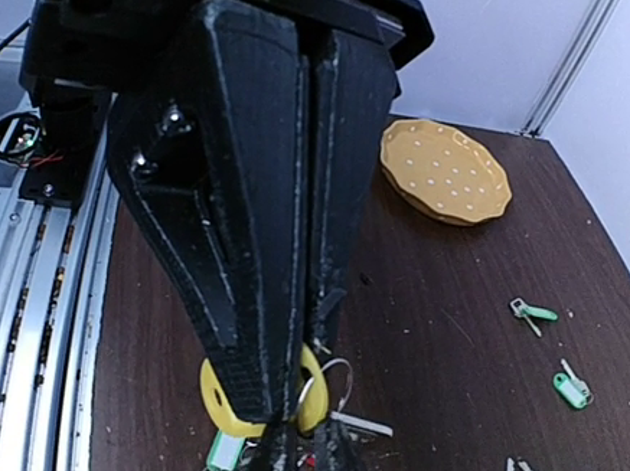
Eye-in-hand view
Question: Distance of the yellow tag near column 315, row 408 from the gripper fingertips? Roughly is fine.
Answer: 1 cm.

